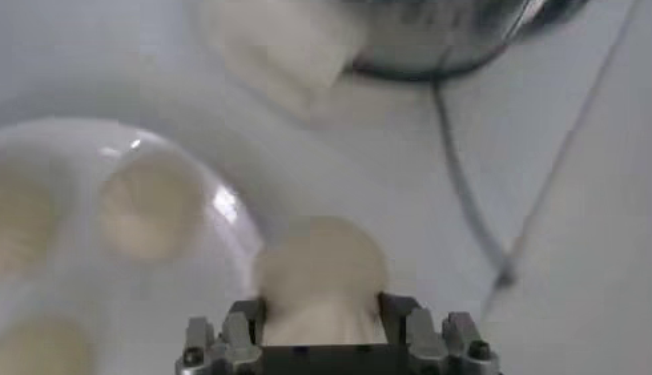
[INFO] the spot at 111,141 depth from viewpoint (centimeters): 36.0
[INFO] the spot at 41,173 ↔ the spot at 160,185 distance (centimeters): 9.4
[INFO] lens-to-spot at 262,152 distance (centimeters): 42.9
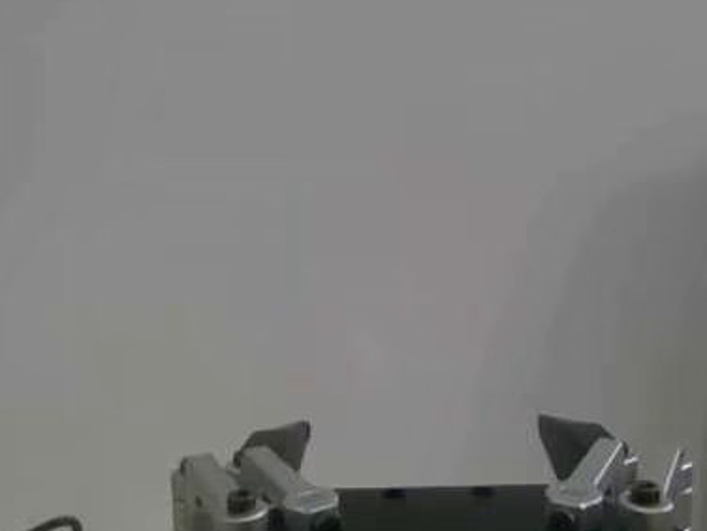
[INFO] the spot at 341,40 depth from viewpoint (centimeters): 59.7
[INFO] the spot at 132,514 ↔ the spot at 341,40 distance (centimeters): 45.7
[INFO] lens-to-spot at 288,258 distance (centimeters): 56.7
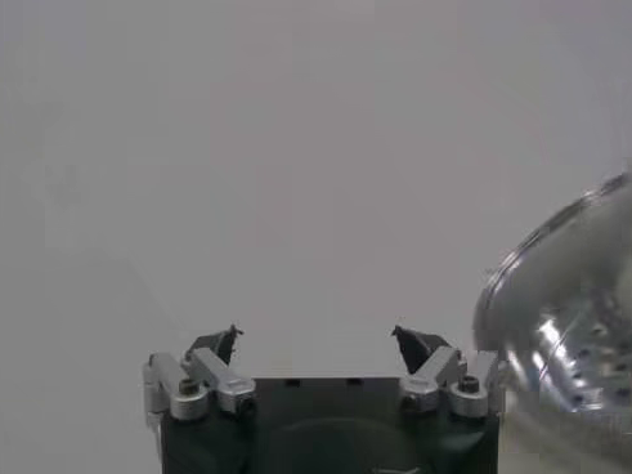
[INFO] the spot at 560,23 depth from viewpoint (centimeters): 55.9
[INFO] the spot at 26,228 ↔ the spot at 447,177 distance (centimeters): 49.6
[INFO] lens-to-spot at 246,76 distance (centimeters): 48.9
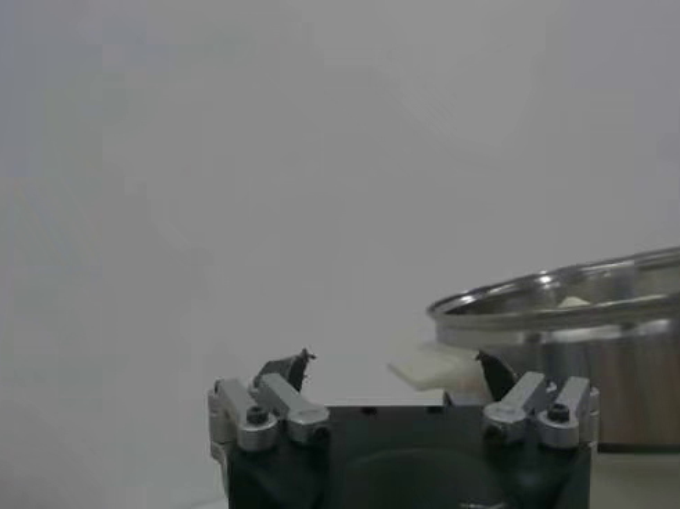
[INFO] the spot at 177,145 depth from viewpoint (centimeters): 62.3
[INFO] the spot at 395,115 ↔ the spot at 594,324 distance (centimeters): 51.8
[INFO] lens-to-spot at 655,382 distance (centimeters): 19.3
